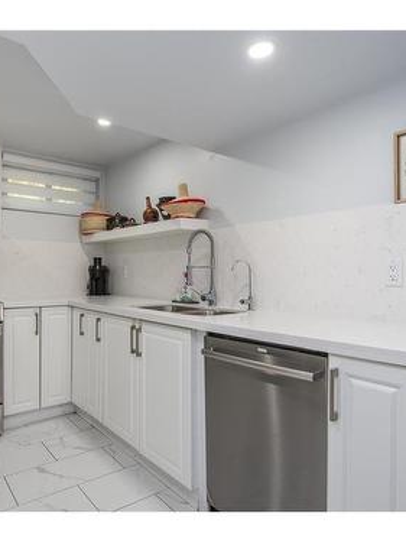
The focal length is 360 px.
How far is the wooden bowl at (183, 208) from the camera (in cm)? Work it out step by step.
Edges: (160, 208), (205, 207)
Real size ≈ 30.5 cm
Size in pixels = √((205 − 160)² + (208 − 207)²) = 45 px
Distance = focal length × real size / size in pixels = 360 × 30.5 / 45 = 244.0 cm
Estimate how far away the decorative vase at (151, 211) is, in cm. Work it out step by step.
Edges: (147, 195), (147, 223)
Real size ≈ 21.6 cm
Size in pixels = 223 − 195 = 28 px
Distance = focal length × real size / size in pixels = 360 × 21.6 / 28 = 277.7 cm
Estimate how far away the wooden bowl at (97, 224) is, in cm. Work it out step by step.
Edges: (79, 217), (111, 217)
Real size ≈ 29.5 cm
Size in pixels = 111 − 79 = 32 px
Distance = focal length × real size / size in pixels = 360 × 29.5 / 32 = 331.9 cm
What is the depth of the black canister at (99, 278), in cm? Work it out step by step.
Edges: (98, 256), (98, 295)
Real size ≈ 38.1 cm
Size in pixels = 295 − 256 = 39 px
Distance = focal length × real size / size in pixels = 360 × 38.1 / 39 = 351.7 cm
